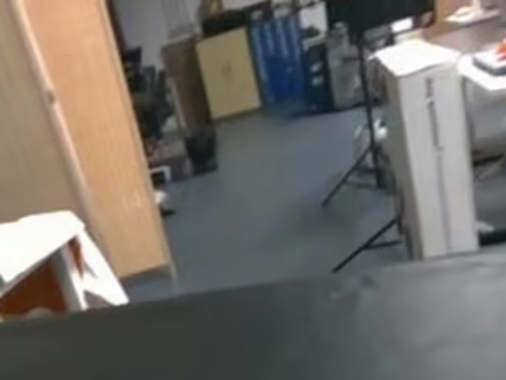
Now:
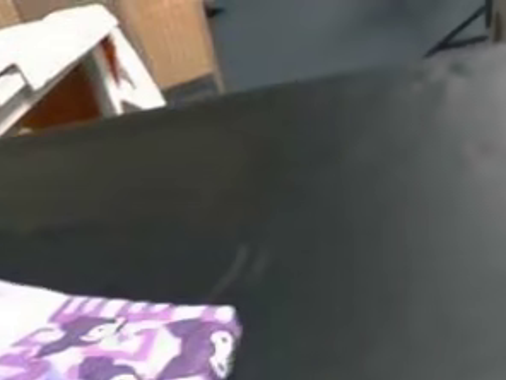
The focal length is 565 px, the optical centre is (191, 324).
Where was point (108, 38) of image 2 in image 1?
[75, 239]
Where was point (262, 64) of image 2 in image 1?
[212, 258]
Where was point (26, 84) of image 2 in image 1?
out of view
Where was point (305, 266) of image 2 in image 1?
out of view
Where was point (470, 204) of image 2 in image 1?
out of view
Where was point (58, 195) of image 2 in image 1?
out of view
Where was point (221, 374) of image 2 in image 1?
out of view
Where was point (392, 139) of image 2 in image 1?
[318, 336]
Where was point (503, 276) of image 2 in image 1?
out of view
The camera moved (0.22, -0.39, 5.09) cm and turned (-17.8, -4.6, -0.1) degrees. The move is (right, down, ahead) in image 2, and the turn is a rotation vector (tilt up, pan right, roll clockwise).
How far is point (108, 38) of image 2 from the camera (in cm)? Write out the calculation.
Match in image 1: (75, 239)
Lens distortion: small
Without the rotation = (75, 239) rotated by (17.8, 4.6, 0.1) degrees = (113, 47)
Parallax in y = 47 − 38 = 9 px, too small to triangulate
Estimated depth ≈ 117.4 cm
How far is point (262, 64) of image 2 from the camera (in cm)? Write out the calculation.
Match in image 1: (212, 258)
Lens distortion: small
Without the rotation = (212, 258) rotated by (17.8, 4.6, 0.1) degrees = (262, 66)
Parallax in y = 66 − 64 = 2 px, too small to triangulate
Estimated depth ≈ 278.7 cm
